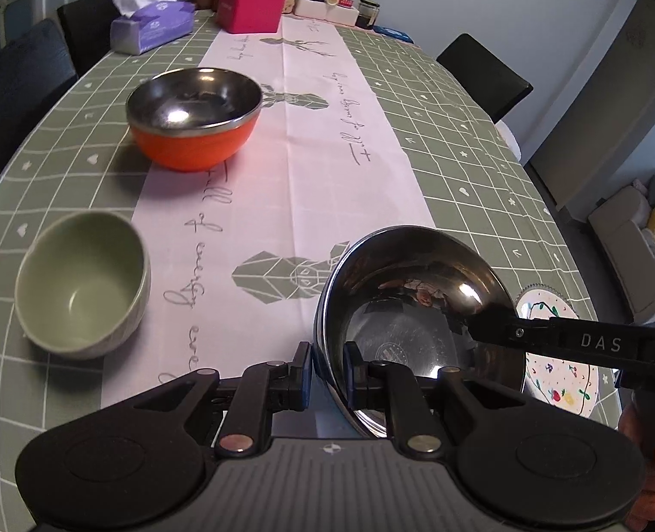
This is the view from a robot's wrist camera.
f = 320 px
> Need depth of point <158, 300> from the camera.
8.1 in
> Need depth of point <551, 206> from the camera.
82.1 in
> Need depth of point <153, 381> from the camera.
6.9 in
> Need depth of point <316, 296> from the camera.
9.6 in
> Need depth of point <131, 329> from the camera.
6.2 in
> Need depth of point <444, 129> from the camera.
19.2 in
